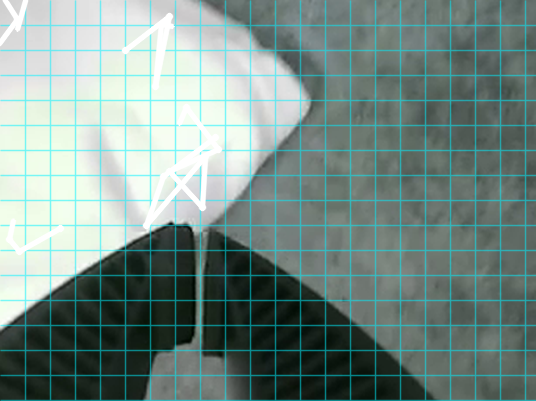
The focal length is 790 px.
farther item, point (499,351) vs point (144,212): point (499,351)
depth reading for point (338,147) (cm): 21
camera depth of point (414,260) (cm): 23
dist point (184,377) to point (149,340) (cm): 12
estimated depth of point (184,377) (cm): 23
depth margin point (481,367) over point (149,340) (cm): 12
